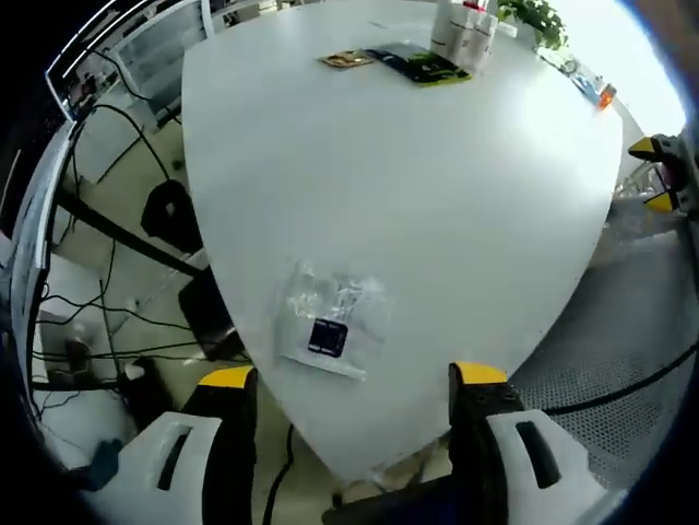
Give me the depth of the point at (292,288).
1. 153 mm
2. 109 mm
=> 1
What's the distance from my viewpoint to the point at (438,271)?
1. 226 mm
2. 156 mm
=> 2
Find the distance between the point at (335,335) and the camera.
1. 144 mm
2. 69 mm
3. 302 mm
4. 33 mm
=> 1
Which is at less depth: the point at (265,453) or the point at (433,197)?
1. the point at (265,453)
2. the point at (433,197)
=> 2
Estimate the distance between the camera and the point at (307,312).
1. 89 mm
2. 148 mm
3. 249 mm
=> 2
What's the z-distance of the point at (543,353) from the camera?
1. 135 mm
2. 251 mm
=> 1
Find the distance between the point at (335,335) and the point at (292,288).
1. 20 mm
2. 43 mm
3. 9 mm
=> 2
